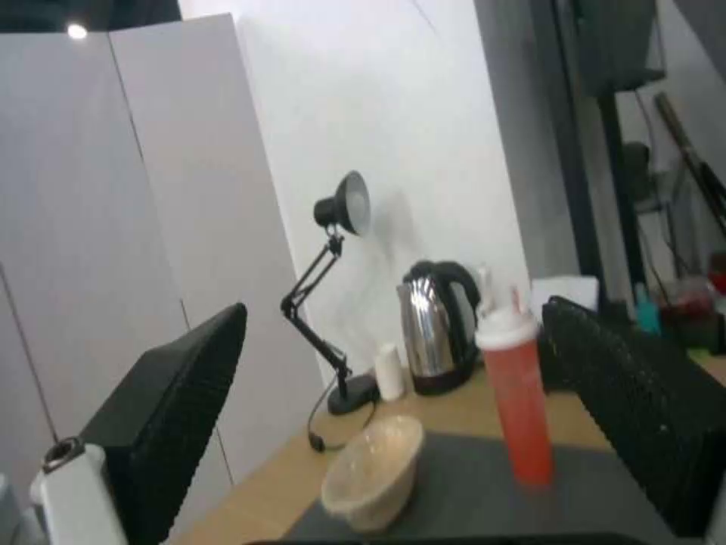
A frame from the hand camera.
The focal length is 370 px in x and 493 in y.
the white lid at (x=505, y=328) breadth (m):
0.058
